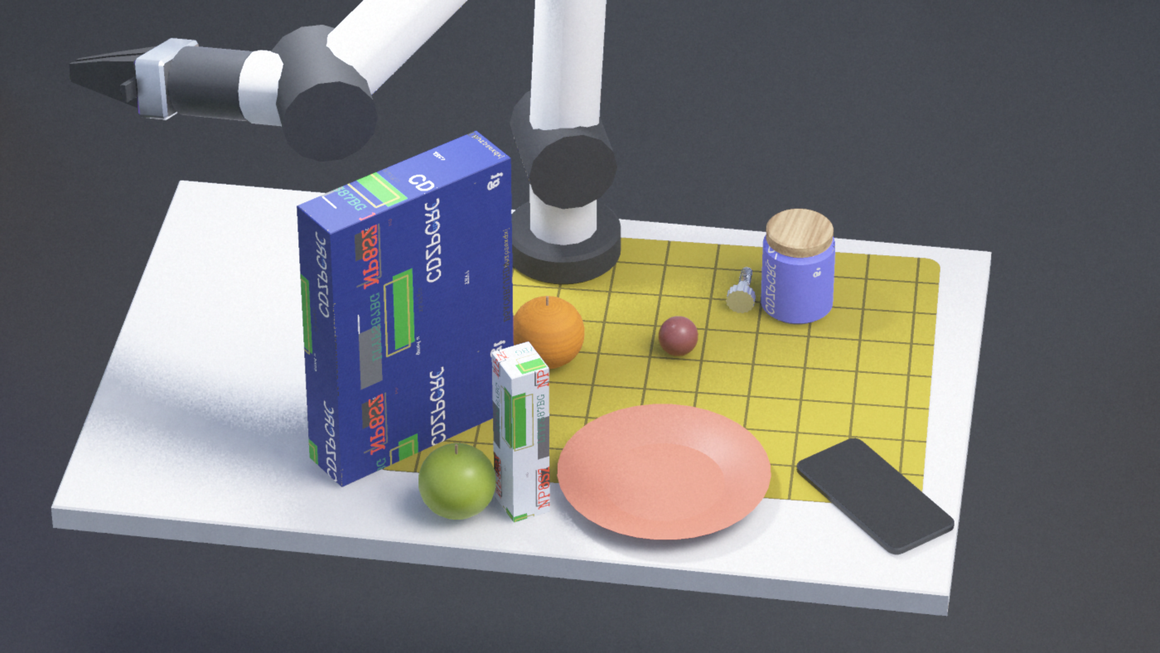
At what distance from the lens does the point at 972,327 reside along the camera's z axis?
164.54 inches

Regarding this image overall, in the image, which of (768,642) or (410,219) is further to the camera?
(768,642)

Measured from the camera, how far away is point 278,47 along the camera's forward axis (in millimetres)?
3920

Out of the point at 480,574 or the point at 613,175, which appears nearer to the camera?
the point at 613,175

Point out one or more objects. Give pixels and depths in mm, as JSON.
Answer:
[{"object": "plate", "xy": [664, 471], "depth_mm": 3991}, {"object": "box", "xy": [405, 305], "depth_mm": 3905}]

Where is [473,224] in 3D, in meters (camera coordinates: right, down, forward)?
(-0.100, -0.096, 3.906)

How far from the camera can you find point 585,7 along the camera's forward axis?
4062mm

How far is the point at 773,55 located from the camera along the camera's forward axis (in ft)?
19.136

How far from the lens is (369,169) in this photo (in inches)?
221.02

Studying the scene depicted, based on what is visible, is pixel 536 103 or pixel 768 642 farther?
pixel 768 642

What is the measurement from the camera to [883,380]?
13.480 ft

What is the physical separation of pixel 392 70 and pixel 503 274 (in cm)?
22.3

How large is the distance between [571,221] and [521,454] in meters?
0.395

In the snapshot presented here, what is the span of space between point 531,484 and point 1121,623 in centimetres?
119.4

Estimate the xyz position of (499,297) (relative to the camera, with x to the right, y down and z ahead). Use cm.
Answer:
(-7.7, -2.7, 397.9)

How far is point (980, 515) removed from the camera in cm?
503.8

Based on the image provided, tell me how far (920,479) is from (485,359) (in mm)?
433

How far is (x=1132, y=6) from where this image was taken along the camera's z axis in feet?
19.458
